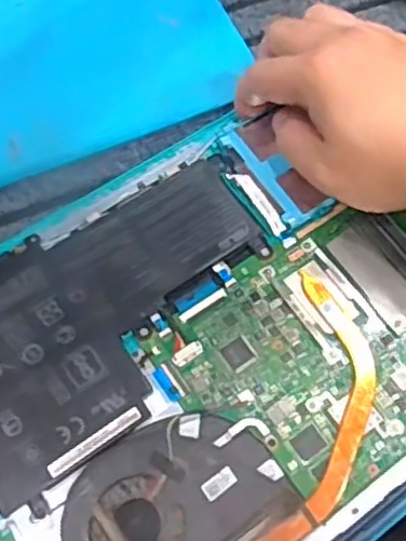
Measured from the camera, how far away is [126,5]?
1.604 feet

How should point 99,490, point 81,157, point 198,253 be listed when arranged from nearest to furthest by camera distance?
1. point 99,490
2. point 198,253
3. point 81,157

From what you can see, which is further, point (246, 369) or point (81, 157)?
point (81, 157)

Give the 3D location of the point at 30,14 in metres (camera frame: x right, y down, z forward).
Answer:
(-0.121, -0.180, 0.485)

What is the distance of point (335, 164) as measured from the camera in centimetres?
34.8

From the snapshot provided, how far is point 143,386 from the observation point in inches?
14.56

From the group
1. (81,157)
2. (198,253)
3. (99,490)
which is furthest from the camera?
(81,157)

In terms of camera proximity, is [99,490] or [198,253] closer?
[99,490]

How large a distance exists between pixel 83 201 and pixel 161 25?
14.8cm

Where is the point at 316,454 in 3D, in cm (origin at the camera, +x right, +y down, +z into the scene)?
(5.7, 9.1, 35.8)

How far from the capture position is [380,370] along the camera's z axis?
1.218 ft

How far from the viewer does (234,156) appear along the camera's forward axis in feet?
1.38

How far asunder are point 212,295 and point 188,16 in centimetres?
21.4

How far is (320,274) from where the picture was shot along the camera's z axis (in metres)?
0.39

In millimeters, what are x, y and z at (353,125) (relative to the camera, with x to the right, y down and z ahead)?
(74, -72, 340)

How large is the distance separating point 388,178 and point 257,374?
12.1 centimetres

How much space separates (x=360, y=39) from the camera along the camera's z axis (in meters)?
0.35

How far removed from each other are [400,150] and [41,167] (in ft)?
0.75

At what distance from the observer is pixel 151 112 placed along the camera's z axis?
459mm

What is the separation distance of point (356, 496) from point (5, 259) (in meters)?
0.22

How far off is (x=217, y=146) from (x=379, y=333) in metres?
0.15

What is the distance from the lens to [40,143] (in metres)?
0.45

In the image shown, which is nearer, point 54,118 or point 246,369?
point 246,369
